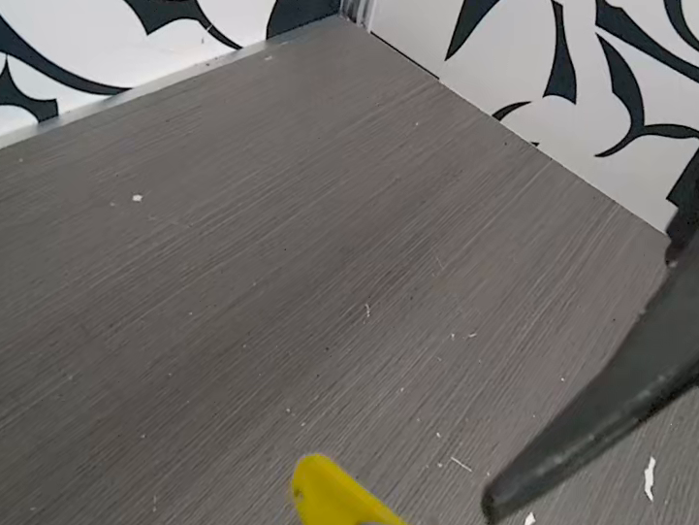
I'd like to know which is nearer the camera: point (x=350, y=3) or point (x=270, y=344).
point (x=270, y=344)
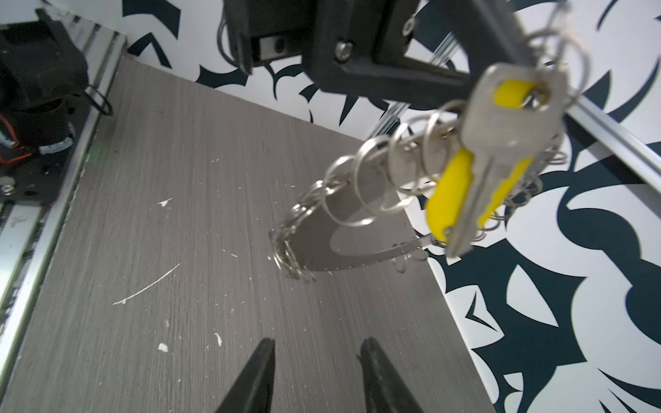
I'd like to know which is nearer the camera: point (x=179, y=355) or point (x=597, y=321).
point (x=179, y=355)
